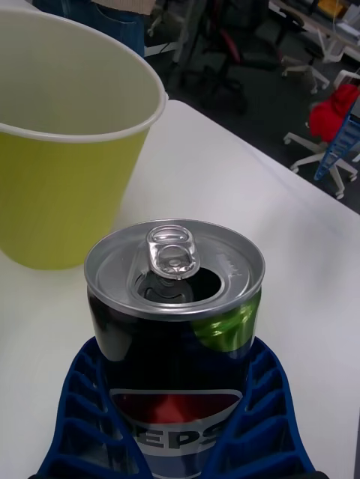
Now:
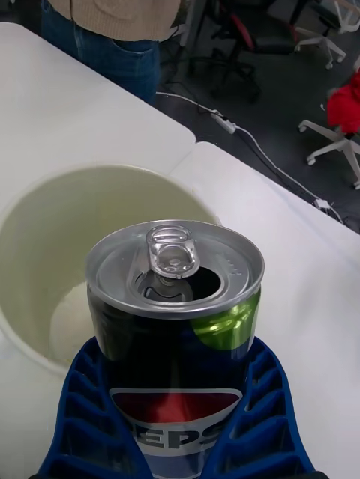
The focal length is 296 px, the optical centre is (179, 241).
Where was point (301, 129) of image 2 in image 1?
[286, 142]
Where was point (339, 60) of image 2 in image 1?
[323, 87]
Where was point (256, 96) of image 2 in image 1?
[243, 110]
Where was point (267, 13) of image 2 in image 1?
[254, 34]
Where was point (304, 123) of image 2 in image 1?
[288, 136]
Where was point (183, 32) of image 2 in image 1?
[176, 49]
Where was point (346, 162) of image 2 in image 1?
[328, 174]
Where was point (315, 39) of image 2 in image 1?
[301, 67]
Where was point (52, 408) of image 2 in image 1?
out of view
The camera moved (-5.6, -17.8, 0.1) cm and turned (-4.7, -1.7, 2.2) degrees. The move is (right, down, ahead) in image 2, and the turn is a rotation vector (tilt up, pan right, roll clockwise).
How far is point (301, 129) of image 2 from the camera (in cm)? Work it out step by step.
Match in image 1: (286, 142)
Lens distortion: small
Corrected for the turn = (286, 142) rotated by (4.7, 1.7, -2.2) degrees = (295, 108)
Shift in y = 108 − 129 = -21 px
Pixels from centre = 108 − 241 = -133 px
Depth = (focal length × move down − pixels from centre × move ahead) ÷ shift = (296 × (-17.8) − (-133) × 0.1) ÷ (-21) = (-5268.8 − (-13.3)) ÷ (-21) = -5255.5 ÷ (-21) = 250.3 cm
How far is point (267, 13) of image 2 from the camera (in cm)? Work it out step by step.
Match in image 1: (254, 34)
Lens distortion: small
Corrected for the turn = (254, 34) rotated by (4.7, 1.7, -2.2) degrees = (260, -10)
Shift in y = -10 − 13 = -23 px
Pixels from centre = -10 − 241 = -251 px
Depth = (focal length × move down − pixels from centre × move ahead) ÷ shift = (296 × (-17.8) − (-251) × 0.1) ÷ (-23) = (-5268.8 − (-25.1)) ÷ (-23) = -5243.7 ÷ (-23) = 228.0 cm
